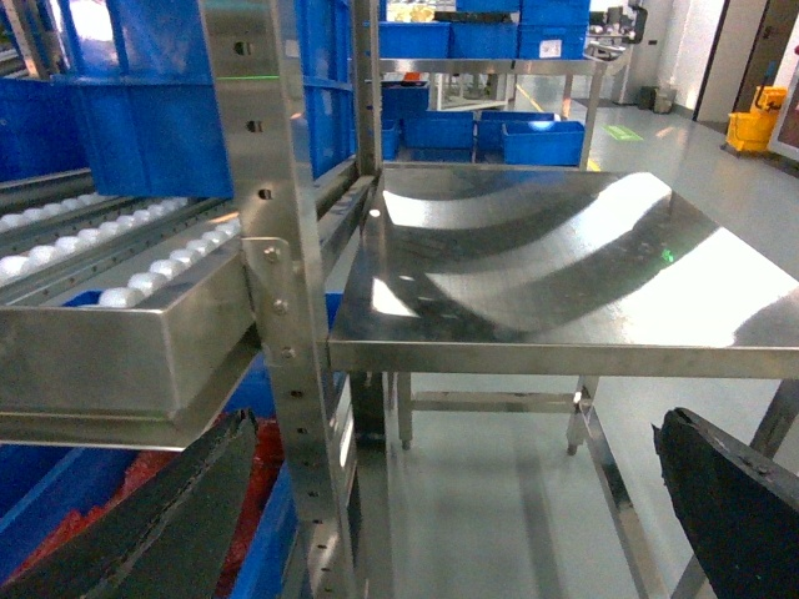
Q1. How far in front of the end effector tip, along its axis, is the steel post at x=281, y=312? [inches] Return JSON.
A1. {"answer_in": 11.5}

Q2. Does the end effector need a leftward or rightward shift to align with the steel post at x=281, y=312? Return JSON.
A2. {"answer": "left"}

